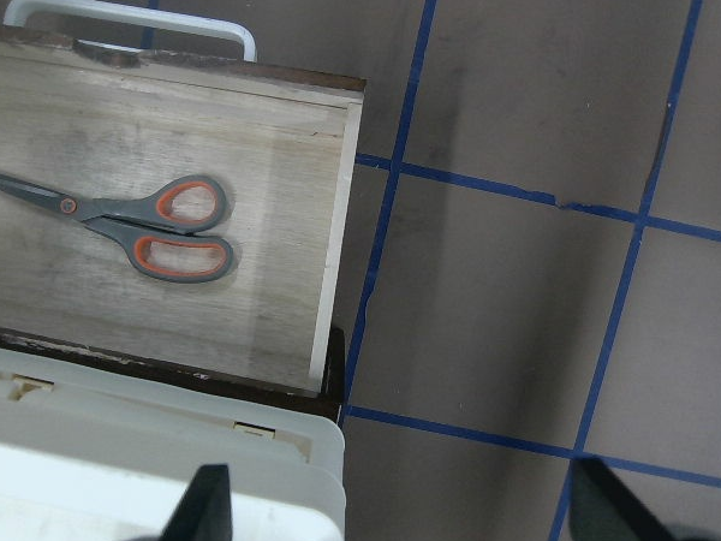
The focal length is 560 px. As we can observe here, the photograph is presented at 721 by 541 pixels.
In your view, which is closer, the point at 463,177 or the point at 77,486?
the point at 77,486

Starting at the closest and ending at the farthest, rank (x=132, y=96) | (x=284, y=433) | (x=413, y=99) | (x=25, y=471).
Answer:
(x=25, y=471) → (x=284, y=433) → (x=132, y=96) → (x=413, y=99)

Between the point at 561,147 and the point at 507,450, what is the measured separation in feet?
0.980

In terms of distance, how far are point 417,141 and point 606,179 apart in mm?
182

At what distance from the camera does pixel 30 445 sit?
0.233m

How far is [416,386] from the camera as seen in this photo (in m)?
0.543

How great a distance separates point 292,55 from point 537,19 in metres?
0.226

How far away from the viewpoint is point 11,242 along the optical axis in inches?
15.92

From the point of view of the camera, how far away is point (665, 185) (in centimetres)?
52.5

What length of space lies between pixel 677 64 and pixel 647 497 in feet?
1.392

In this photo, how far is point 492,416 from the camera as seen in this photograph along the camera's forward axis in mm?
549

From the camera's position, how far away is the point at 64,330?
1.333 ft

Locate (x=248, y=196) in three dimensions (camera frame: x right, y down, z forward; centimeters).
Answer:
(-8.2, -5.4, 40.6)

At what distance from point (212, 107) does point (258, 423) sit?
0.220m

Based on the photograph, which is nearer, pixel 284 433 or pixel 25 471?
pixel 25 471

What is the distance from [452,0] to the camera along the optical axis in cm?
50.0

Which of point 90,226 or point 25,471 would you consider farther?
point 90,226

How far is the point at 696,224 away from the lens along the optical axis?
0.530 meters

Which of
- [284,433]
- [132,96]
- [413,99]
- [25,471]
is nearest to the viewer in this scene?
[25,471]

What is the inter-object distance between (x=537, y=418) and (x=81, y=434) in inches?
16.97

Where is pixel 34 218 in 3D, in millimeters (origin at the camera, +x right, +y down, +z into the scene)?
(-238, -38, 403)

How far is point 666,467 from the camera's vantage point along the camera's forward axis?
55.9cm

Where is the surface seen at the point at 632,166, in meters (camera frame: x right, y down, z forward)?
(0.256, -0.098, 0.522)
